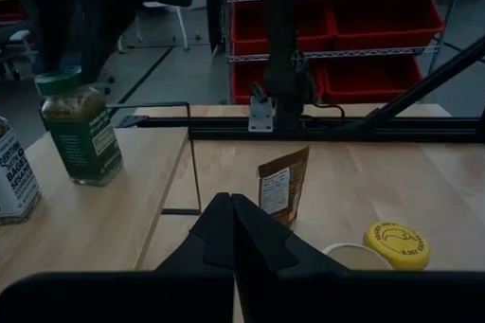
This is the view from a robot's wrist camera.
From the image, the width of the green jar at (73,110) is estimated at 5 centimetres.
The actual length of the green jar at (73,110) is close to 11 centimetres.
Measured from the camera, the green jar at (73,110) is 26 centimetres away.
